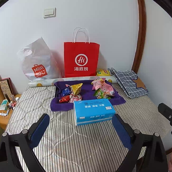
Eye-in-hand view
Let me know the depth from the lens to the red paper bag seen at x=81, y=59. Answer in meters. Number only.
0.520
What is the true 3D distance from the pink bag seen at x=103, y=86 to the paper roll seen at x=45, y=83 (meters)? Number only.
0.355
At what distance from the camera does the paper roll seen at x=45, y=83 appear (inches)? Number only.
18.7
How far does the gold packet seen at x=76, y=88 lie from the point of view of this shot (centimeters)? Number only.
39.6
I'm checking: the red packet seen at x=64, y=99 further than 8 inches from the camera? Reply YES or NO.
YES
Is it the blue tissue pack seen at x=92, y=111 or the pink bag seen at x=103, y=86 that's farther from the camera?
pink bag
